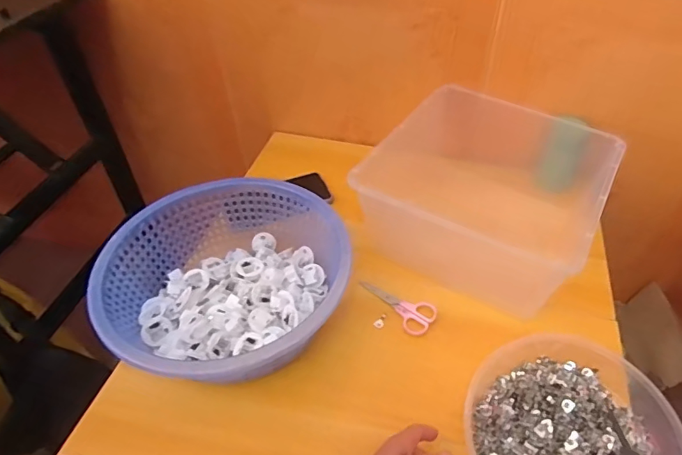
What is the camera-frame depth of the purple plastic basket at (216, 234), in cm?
56.7
